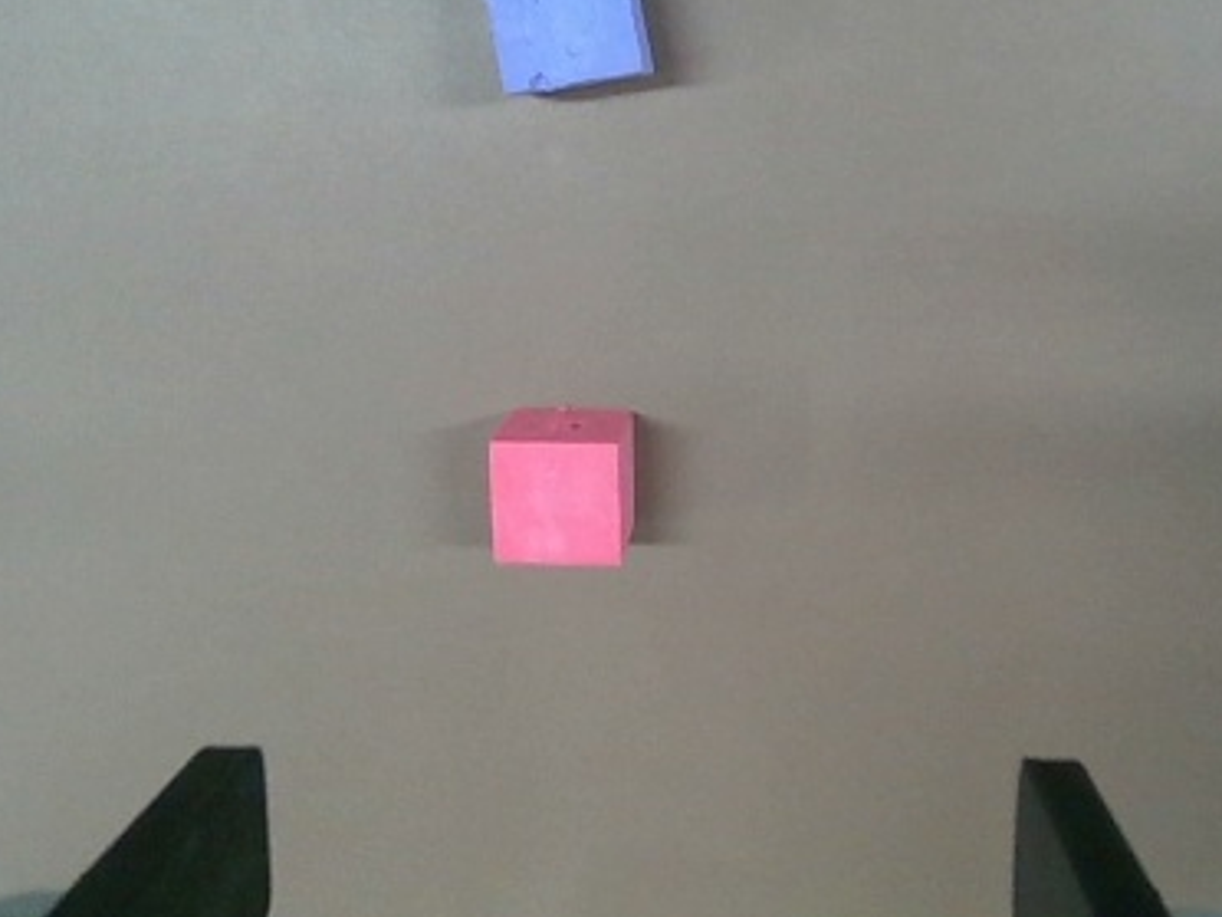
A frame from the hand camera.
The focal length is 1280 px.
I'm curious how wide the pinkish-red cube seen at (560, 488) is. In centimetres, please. 6.8 centimetres
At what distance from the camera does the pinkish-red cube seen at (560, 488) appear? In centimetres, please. 58.3 centimetres
